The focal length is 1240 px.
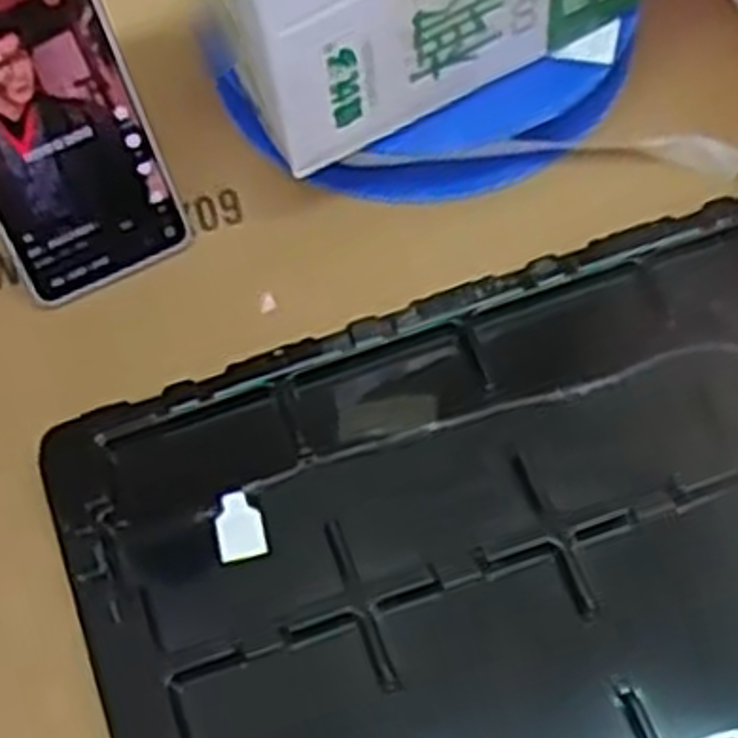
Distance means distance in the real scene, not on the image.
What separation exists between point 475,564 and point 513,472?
4.1 centimetres

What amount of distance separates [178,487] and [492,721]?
6.21 inches

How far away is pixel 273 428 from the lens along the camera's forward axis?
1.691 ft

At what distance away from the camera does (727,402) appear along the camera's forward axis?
0.51 metres

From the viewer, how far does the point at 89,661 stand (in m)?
0.48

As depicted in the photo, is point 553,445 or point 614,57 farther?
point 614,57

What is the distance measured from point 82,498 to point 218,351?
0.284 ft

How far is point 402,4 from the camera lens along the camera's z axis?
0.50m

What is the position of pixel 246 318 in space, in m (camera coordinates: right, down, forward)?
(-0.054, -0.022, 0.552)

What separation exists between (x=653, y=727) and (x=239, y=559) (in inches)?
6.78

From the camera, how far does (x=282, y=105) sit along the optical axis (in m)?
0.50

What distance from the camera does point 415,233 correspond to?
573 millimetres

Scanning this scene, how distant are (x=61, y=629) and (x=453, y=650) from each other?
0.513ft

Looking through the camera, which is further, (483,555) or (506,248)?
(506,248)

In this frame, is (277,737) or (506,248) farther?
(506,248)

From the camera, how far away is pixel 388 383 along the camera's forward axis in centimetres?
51.9

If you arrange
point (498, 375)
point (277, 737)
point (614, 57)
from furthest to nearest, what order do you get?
point (614, 57)
point (498, 375)
point (277, 737)

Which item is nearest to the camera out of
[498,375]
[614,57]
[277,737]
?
[277,737]

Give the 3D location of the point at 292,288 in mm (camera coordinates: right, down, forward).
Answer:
(-35, -36, 564)

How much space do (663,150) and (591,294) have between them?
0.10m

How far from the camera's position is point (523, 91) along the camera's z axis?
22.44 inches

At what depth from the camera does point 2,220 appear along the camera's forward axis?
0.54 meters

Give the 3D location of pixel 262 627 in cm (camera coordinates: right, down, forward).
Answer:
(-4.2, 10.1, 47.8)
